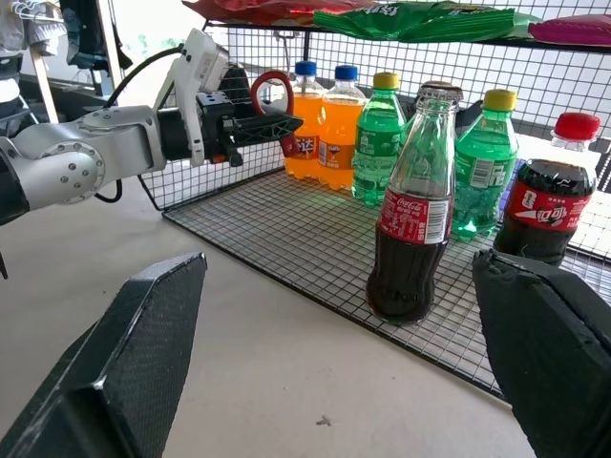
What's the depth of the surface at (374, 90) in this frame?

I'd say 44.4 cm.

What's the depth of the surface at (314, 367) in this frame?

I'd say 27.1 cm.

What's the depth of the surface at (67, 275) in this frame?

I'd say 34.8 cm.

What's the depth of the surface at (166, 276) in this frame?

I'd say 7.8 cm.

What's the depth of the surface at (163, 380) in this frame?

I'd say 7.3 cm.

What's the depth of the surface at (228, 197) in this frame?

I'd say 50.8 cm.

